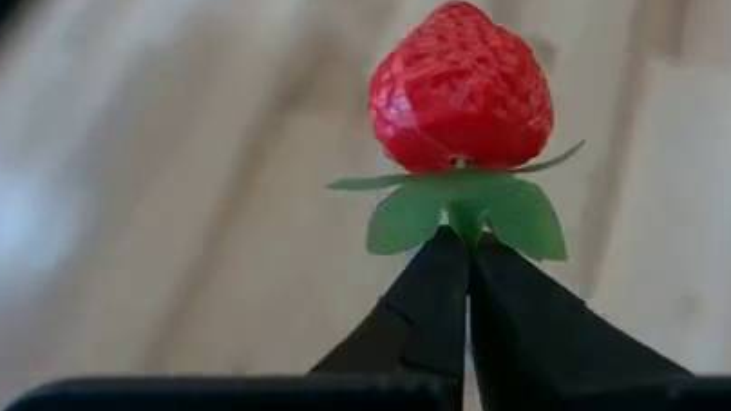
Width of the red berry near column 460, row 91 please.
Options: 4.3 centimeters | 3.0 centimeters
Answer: 3.0 centimeters
